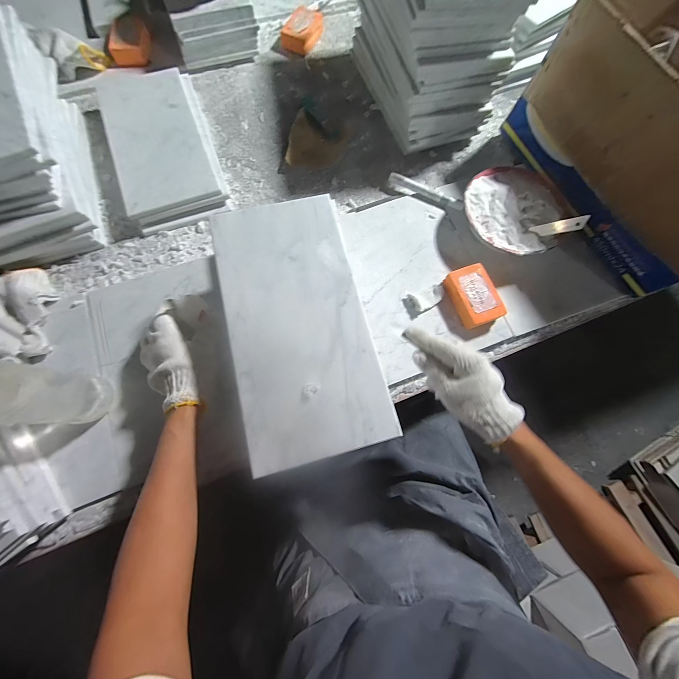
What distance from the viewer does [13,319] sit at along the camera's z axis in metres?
0.428

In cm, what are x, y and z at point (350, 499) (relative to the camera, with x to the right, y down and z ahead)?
(1.8, 25.3, 45.1)

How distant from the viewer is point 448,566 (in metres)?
0.340

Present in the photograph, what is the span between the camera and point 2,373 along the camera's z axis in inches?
11.52

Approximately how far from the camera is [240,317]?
0.316 meters

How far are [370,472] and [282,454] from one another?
0.242m

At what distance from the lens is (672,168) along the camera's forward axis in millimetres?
384

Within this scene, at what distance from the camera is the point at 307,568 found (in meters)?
0.372

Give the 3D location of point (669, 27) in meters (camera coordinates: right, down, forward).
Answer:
(0.562, -0.531, 0.487)

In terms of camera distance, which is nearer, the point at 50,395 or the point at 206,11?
the point at 50,395

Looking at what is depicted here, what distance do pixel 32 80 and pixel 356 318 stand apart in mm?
601

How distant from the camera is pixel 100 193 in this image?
0.510m

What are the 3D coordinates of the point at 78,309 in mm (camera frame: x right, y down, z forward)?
(-405, -47, 443)

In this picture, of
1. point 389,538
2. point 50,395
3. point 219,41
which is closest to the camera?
point 50,395

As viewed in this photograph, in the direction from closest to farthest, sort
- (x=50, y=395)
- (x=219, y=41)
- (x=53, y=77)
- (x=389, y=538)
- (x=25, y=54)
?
(x=50, y=395) < (x=389, y=538) < (x=25, y=54) < (x=53, y=77) < (x=219, y=41)

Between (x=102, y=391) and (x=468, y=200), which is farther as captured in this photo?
(x=468, y=200)

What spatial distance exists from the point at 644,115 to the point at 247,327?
22.67 inches

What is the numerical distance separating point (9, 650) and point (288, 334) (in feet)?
5.031

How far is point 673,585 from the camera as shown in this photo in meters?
0.265

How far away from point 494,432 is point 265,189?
1.734ft

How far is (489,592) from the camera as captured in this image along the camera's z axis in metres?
0.317

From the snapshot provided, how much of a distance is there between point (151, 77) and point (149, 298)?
44.0 centimetres

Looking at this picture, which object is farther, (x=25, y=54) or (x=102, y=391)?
(x=25, y=54)
